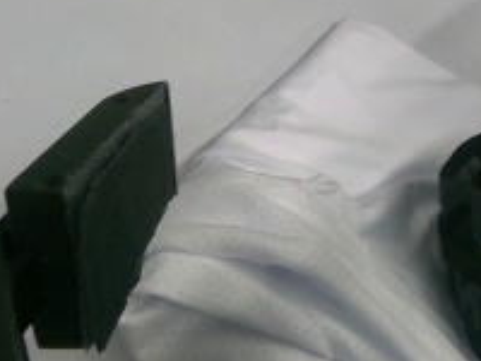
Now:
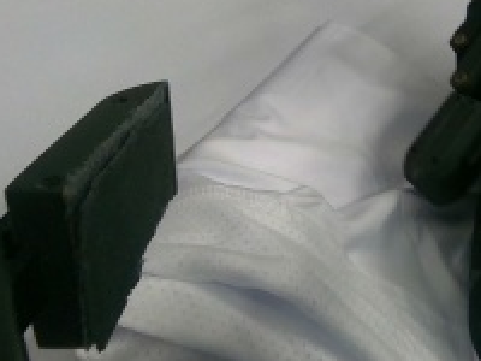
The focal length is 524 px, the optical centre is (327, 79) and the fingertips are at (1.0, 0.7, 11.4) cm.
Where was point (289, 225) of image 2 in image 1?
[308, 209]
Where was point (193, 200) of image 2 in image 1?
[219, 185]
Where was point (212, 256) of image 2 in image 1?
[237, 235]
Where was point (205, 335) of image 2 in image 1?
[231, 306]
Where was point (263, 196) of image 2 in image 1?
[283, 182]
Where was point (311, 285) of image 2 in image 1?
[328, 263]
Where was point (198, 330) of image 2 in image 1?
[225, 302]
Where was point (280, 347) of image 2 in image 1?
[299, 319]
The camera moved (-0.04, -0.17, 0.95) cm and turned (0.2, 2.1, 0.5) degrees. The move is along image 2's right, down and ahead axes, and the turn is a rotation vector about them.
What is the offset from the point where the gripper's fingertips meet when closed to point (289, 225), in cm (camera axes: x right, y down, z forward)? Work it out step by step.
In image 1: (308, 209)
Lens distortion: small
With the camera's turn undone = (308, 209) rotated by (-0.2, -2.1, -0.5) degrees = (290, 211)
Shift in y = 211 − 225 = -14 px
Pixels from centre = 211 − 79 = 132 px
Depth = (focal length × move down − pixels from centre × move ahead) / shift = (524 × (-0.17) − 132 × 0.95) / (-14) = (-89.08 − 125.4) / (-14) = -214.48 / (-14) = 15.3 cm
Right of the camera = (x − centre x) × depth / focal length = (289 − 327) × 15.3 / 524 = -1.1 cm
Down from the camera = (y − centre y) × depth / focal length = (225 − 79) × 15.3 / 524 = 4.3 cm
Offset = (right, down, depth) − fingertips = (-1.1, 4.3, 15.3) − (1.0, 0.7, 11.4) = (-2.1, 3.6, 3.9) cm
Between the fingers? no
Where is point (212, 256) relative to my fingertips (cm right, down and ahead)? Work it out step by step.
In image 1: (237, 235)
Lens distortion: small, but the shift is too small to rely on once the turn is undone
Depth by eye ≈ 14.0 cm
Right of the camera = (x − centre x) × depth / focal length = (212 − 327) × 14.0 / 524 = -3.1 cm
Down from the camera = (y − centre y) × depth / focal length = (256 − 79) × 14.0 / 524 = 4.7 cm
Offset = (right, down, depth) − fingertips = (-3.1, 4.7, 14.0) − (1.0, 0.7, 11.4) = (-4.1, 4.0, 2.6) cm
Between the fingers? no
